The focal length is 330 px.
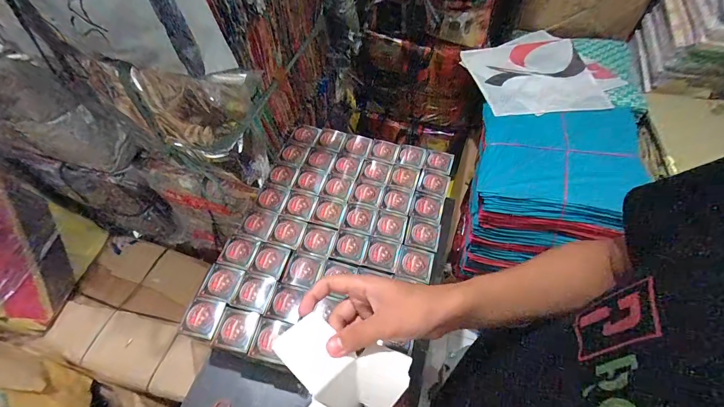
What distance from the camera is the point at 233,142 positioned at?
2.422 feet

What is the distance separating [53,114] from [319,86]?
698 millimetres

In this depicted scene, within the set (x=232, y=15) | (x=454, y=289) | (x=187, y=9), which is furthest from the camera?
(x=232, y=15)

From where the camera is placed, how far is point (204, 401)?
1.922ft

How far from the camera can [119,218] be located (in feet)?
3.571

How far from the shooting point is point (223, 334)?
516 millimetres

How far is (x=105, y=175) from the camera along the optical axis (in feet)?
3.013

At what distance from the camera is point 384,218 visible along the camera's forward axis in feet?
2.045

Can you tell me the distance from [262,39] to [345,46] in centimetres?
57.2

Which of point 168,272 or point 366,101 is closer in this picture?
point 168,272

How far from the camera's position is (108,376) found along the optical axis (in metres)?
0.938

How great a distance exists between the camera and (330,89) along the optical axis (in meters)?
1.207

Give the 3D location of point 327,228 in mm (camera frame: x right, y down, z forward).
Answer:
(-64, 47, 619)

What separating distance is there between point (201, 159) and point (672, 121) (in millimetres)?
1238

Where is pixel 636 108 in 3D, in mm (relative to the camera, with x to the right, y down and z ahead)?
(731, -254, 889)

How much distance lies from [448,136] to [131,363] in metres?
1.358

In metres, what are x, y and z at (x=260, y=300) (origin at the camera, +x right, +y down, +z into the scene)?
(-0.168, 0.159, 0.548)

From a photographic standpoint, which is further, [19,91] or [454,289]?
[19,91]

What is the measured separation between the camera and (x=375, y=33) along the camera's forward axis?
115.3 centimetres

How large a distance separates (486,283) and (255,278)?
15.08 inches

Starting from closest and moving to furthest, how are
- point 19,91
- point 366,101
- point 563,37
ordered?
1. point 19,91
2. point 563,37
3. point 366,101

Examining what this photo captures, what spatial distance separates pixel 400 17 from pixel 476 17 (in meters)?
0.248
